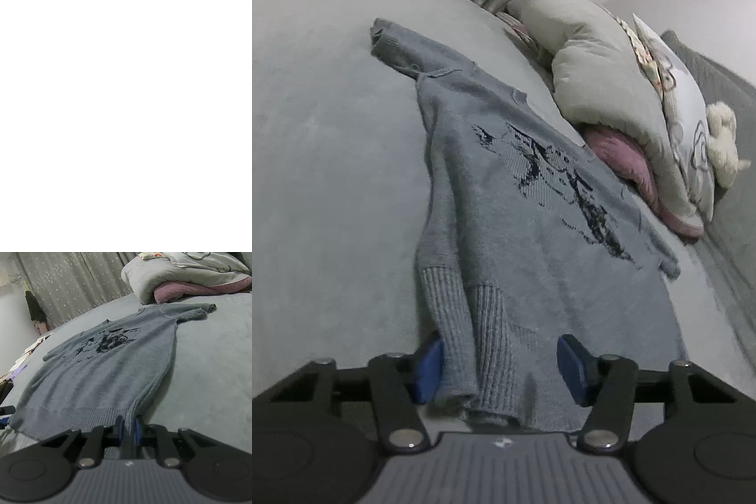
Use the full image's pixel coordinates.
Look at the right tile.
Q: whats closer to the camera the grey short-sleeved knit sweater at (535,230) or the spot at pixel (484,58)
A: The grey short-sleeved knit sweater at (535,230).
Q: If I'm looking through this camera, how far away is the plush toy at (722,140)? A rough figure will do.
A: ~32 in.
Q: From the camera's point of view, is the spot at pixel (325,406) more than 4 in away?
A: No.
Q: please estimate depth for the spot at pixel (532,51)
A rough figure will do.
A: ~45 in.
